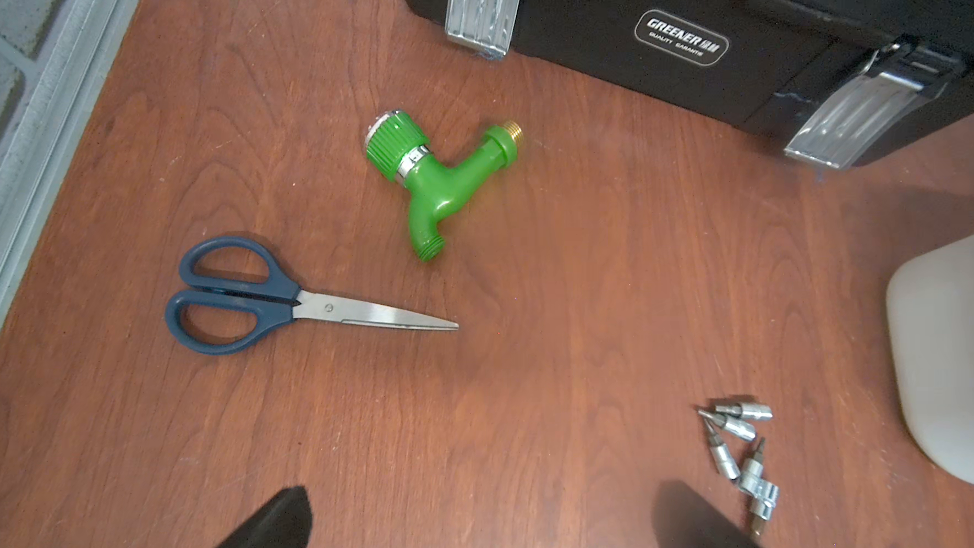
To centre the black toolbox @ (x=679, y=33), which direction would be productive to pan, right or left?
[A] left
[B] right
-> B
After a quarter turn to the right, which edge would the black toolbox @ (x=679, y=33) be closer to, the bottom or top?
[A] top
[B] bottom
-> B
